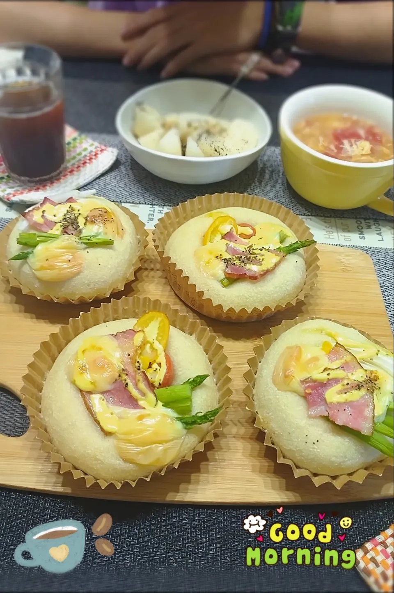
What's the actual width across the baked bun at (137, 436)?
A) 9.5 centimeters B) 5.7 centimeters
A) 9.5 centimeters
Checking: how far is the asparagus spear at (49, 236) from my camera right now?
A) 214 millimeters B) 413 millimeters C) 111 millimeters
B) 413 millimeters
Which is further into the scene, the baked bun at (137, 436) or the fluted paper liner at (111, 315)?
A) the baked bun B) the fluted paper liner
B) the fluted paper liner
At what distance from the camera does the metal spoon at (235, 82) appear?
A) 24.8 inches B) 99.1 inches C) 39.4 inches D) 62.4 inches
A) 24.8 inches
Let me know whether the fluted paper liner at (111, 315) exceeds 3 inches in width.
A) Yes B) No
A) Yes
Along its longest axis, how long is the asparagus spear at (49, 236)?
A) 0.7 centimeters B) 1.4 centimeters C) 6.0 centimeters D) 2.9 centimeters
C) 6.0 centimeters
